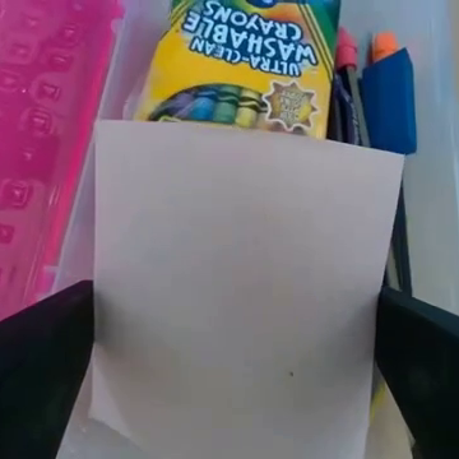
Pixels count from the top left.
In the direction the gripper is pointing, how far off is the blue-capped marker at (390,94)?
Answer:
9.0 cm in the pointing direction.
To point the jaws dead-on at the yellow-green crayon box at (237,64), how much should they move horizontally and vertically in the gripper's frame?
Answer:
The gripper should go 0.6 cm to the right and 6.2 cm up.
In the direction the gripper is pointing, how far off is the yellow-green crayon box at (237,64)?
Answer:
7.4 cm in the pointing direction.
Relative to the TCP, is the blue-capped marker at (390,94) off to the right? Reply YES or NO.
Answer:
YES.
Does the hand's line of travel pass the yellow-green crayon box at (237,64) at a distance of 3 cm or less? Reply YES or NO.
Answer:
NO.
